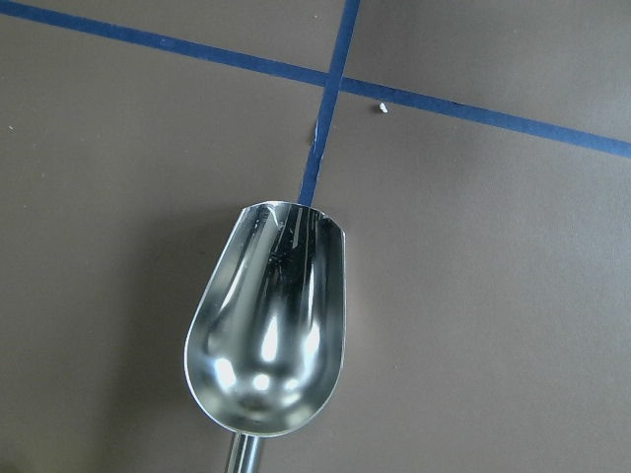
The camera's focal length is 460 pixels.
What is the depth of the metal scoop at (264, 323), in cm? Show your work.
True size ≈ 14.7 cm
Endpoints: (264, 203), (264, 436)
Size in pixels = 436 − 203 = 233 px
Depth = focal length × true size / size in pixels = 460 × 14.7 / 233 = 29.0 cm
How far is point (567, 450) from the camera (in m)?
0.323
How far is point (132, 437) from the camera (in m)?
0.325
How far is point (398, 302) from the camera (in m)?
0.323
